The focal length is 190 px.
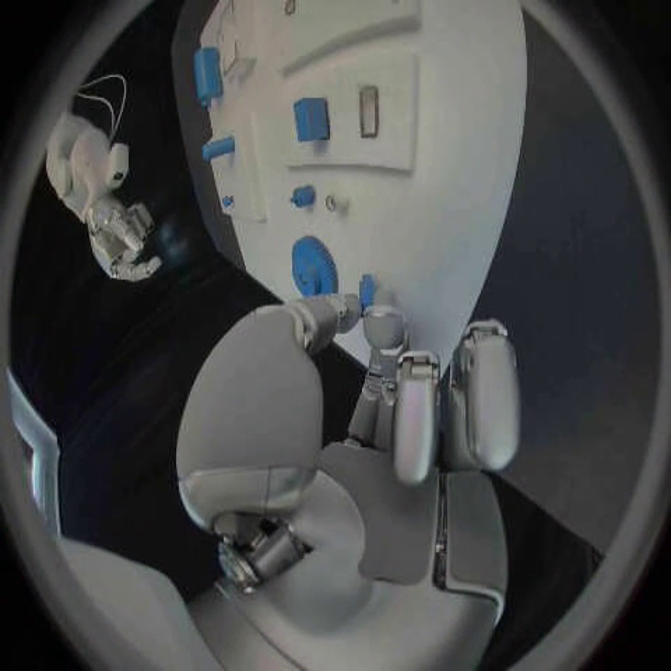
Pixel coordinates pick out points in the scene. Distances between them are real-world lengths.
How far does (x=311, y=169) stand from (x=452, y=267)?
0.437 feet

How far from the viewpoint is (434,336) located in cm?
15.3

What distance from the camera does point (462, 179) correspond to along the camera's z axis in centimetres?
7.7

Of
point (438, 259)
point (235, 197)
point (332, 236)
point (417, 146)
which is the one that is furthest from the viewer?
point (235, 197)

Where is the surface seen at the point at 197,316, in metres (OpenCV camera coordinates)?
(-0.637, -0.069, 0.709)

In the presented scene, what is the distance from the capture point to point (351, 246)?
0.162 m

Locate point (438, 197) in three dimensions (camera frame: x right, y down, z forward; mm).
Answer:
(58, -66, 93)

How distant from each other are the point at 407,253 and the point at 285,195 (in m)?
0.142

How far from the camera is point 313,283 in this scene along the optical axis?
198mm

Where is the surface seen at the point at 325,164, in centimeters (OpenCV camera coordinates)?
(-1.2, -10.9, 12.8)

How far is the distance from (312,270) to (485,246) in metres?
0.160

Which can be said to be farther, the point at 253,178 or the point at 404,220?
the point at 253,178

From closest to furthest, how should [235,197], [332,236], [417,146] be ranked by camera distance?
[417,146], [332,236], [235,197]

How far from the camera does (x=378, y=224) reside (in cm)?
13.2

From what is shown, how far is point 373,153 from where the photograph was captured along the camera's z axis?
99 mm

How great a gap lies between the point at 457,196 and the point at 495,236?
2.9 centimetres

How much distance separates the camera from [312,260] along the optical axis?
19.3 cm

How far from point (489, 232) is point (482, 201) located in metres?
0.015

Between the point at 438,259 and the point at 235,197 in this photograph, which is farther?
the point at 235,197

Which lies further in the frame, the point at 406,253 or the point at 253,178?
the point at 253,178

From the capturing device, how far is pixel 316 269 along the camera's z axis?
194 millimetres

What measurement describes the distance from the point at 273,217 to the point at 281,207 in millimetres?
28

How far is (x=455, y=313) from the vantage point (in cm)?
12.8
